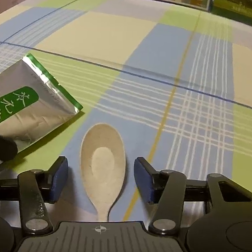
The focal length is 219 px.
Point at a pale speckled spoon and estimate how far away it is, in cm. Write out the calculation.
Pixel: (102, 161)
Endpoints: (80, 172), (126, 171)
Size in pixels = √((126 - 80)² + (172 - 171)²) = 46 px
True size ≈ 3.1 cm
Depth = focal length × true size / size in pixels = 219 × 3.1 / 46 = 14.8 cm
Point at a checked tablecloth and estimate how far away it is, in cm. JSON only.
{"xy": [158, 48], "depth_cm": 30.5}
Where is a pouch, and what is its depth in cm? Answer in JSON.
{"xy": [22, 106], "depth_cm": 17.6}
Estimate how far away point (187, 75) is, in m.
0.258
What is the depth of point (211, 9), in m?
0.427
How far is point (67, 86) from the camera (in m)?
0.247
